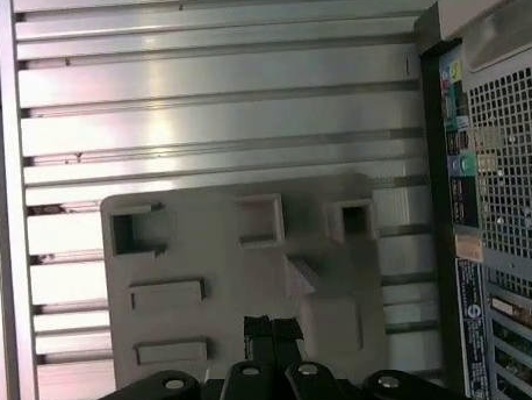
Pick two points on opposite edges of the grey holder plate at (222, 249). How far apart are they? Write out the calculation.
True span ≈ 21.6 cm
Edge pixels: (108, 300), (380, 275)
Apparent span = √((380 - 108)² + (300 - 275)²) = 273 px
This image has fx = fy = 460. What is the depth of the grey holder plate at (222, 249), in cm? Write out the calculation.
Depth = focal length × true span / apparent span = 460 × 21.6 / 273 = 36.4 cm
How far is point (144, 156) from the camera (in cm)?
37.4
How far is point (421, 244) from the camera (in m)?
0.374
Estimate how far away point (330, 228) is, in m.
0.354
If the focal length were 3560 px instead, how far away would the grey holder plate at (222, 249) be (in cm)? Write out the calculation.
Depth = focal length × true span / apparent span = 3560 × 21.6 / 273 = 281.7 cm
